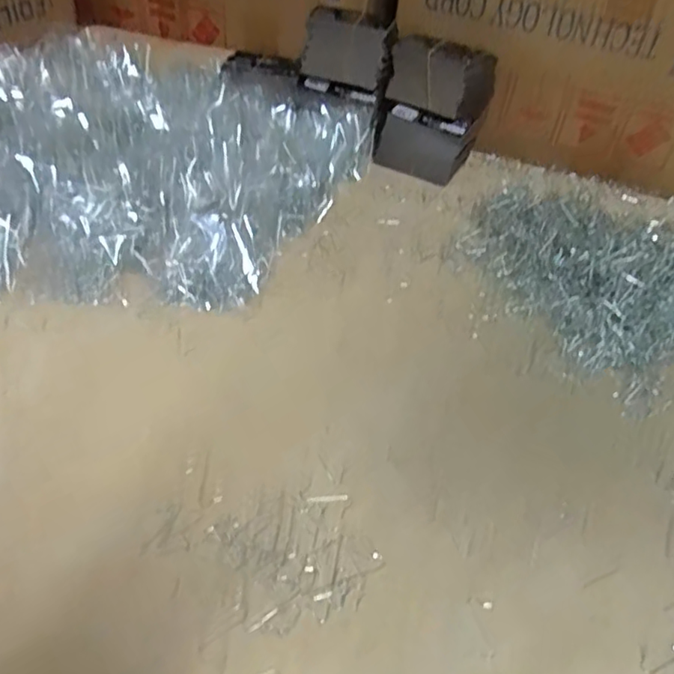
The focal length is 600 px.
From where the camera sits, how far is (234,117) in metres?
0.678

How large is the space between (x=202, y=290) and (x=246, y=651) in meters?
0.298

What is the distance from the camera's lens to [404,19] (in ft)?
2.380

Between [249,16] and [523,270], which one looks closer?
[523,270]

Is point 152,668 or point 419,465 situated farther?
point 419,465

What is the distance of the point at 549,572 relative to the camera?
15.28 inches

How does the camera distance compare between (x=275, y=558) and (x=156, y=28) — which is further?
(x=156, y=28)

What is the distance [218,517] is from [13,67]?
1.960 feet

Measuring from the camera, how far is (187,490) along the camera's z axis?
15.83 inches

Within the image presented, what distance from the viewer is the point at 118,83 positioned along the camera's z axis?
711 millimetres

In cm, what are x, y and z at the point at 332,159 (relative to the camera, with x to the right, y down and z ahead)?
(-0.5, -19.4, 65.8)

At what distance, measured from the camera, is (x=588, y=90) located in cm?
71.5

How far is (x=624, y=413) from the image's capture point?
493 mm

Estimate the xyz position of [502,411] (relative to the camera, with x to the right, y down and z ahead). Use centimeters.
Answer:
(13.3, 6.0, 48.3)

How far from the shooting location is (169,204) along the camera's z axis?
0.570m

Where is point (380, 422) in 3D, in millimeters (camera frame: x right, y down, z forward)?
(34, 66, 463)

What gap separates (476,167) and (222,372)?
1.483 feet

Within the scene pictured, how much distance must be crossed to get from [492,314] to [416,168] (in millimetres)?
244

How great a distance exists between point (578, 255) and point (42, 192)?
51.1 centimetres

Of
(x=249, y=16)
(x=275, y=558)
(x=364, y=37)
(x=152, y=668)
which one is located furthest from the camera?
(x=249, y=16)

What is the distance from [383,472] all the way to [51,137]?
498mm

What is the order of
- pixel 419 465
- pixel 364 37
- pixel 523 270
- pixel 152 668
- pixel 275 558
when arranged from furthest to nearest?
pixel 364 37 > pixel 523 270 > pixel 419 465 > pixel 275 558 > pixel 152 668

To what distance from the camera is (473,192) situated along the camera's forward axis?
71.0 cm
